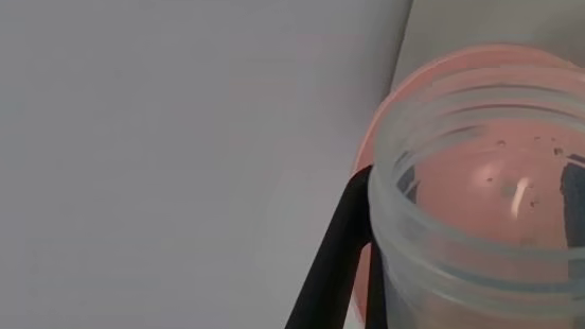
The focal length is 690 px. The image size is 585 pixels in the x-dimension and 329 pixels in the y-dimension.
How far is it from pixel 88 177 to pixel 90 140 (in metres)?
0.02

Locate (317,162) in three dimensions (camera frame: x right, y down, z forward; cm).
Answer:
(1.5, 0.0, 37.5)

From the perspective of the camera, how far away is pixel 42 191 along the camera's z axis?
29.4cm

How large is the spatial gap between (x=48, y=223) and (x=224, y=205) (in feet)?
0.27

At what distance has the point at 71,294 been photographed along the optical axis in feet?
1.04

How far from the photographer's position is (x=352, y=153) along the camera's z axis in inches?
15.24

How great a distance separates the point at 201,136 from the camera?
0.33m

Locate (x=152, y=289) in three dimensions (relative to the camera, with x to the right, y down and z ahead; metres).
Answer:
(-0.065, 0.060, 0.341)

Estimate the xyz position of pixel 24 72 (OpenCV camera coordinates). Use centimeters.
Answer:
(-9.5, -3.3, 27.4)

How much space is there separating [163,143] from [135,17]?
0.185ft

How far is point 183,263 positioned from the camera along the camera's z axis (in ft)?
1.14

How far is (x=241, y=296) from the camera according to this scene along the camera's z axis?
378 mm

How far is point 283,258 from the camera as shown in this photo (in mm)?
385

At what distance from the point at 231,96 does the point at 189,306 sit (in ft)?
0.36

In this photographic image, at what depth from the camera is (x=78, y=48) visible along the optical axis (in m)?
0.28

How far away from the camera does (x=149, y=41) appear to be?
0.971 feet
